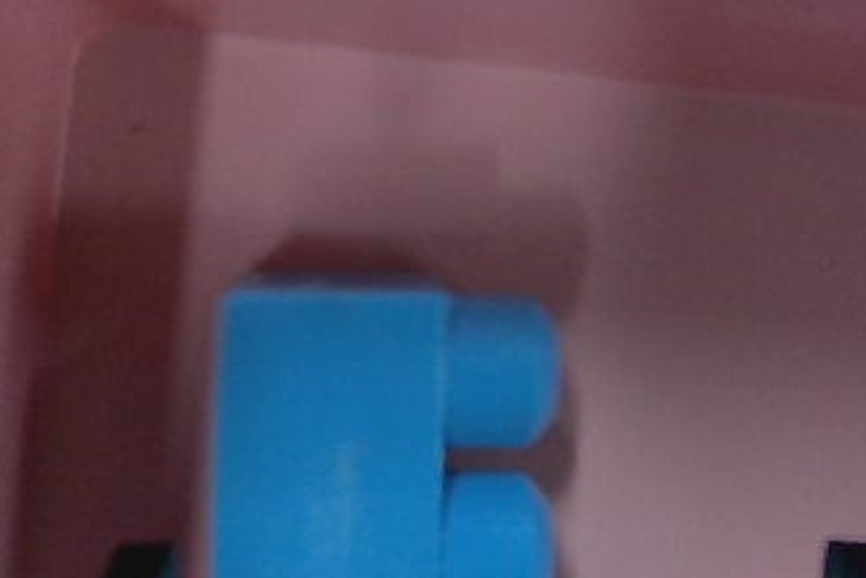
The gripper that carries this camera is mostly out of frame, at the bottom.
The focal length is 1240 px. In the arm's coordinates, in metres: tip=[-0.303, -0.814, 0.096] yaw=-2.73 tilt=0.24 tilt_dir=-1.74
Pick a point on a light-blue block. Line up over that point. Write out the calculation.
Light-blue block: pixel (361, 552)
Going straight down, the gripper lands at: (452, 493)
Gap right in the picture ~ -0.016 m
Gap up in the picture ~ -0.008 m
Picture right, in the arm's axes = (cos(yaw), sin(yaw)) = (cos(-2.73), sin(-2.73)) = (-0.916, -0.400)
Picture up, in the arm's axes = (-sin(yaw), cos(yaw)) = (0.400, -0.916)
Move = gap right * picture right + gap up * picture up = -0.016 * (-0.916, -0.400) + (-0.008) * (0.400, -0.916) = (0.011, 0.014) m
New position = tip + move = (-0.303, -0.814) + (0.011, 0.014) = (-0.292, -0.800) m
Length of the move = sqrt(0.011**2 + 0.014**2) = 0.018 m
Lined up before moving (within 0.02 m)? 0.018 < 0.02, so yes
